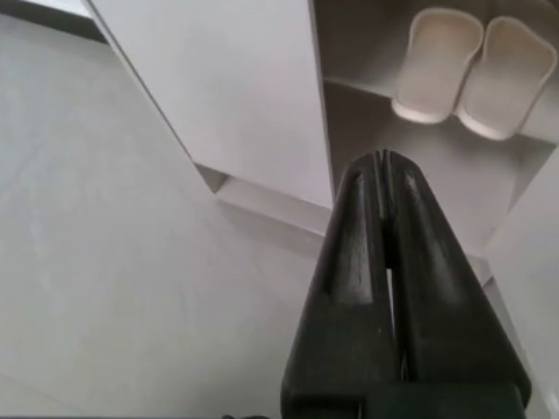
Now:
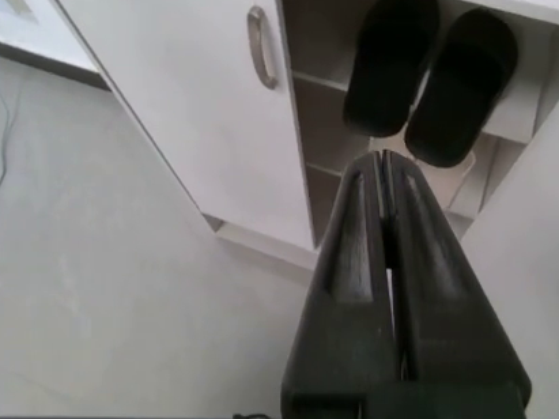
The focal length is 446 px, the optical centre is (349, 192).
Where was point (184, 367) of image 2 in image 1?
[170, 354]
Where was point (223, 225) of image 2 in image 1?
[225, 182]
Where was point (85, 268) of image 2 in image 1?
[59, 236]
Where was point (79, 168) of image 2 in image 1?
[60, 125]
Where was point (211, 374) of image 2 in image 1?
[203, 362]
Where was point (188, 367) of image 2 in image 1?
[175, 354]
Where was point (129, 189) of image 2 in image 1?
[115, 148]
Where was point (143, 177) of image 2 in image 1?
[132, 134]
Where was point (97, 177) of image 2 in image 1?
[79, 135]
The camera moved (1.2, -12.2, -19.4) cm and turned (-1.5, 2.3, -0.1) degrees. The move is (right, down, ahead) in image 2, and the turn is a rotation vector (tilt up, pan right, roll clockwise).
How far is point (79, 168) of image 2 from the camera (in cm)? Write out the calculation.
Same point in image 1: (60, 125)
Lens distortion: small
Corrected for the turn = (60, 125) rotated by (1.5, -2.3, 0.1) degrees = (33, 110)
Disparity in y = 110 − 168 = -58 px
Pixels from centre = 110 − 192 = -82 px
Depth = (focal length × move down − pixels from centre × move ahead) / disparity = (446 × (-12.2) − (-82) × (-19.4)) / (-58) = (-5441.2 − 1590.8) / (-58) = -7032 / (-58) = 121.2 cm
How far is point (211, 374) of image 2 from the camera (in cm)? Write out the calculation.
Same point in image 1: (203, 362)
Lens distortion: small
Corrected for the turn = (203, 362) rotated by (1.5, -2.3, 0.1) degrees = (184, 351)
Disparity in x = 184 − 211 = -27 px
Pixels from centre = 184 − 349 = -165 px
Depth = (focal length × move right − pixels from centre × move ahead) / disparity = (446 × 1.2 − (-165) × (-19.4)) / (-27) = (535.2 − 3201) / (-27) = -2665.8 / (-27) = 98.7 cm
